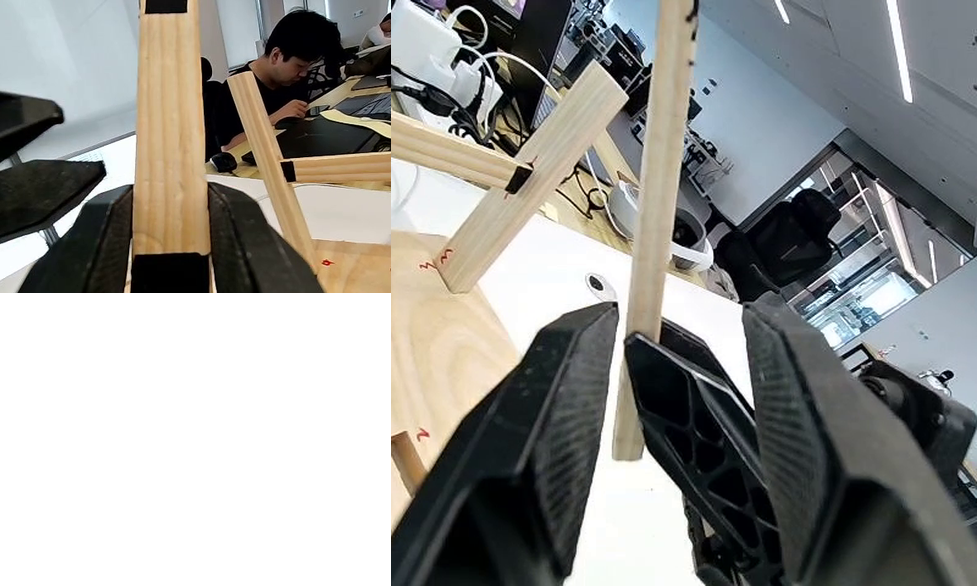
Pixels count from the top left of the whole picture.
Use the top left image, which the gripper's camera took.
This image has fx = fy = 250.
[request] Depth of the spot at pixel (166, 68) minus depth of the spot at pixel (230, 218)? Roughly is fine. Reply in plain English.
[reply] The spot at pixel (166, 68) is farther by 5 cm.
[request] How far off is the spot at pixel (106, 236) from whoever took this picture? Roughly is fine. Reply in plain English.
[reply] 6 cm from the camera.
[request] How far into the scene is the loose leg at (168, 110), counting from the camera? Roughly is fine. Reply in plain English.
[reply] 11 cm, roughly.
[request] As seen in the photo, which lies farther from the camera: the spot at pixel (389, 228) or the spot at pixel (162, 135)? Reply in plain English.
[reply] Farther: the spot at pixel (389, 228)
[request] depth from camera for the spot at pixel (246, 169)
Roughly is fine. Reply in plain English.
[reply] About 66 cm.
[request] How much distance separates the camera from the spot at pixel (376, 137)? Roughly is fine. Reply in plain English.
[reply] Close to 61 cm.
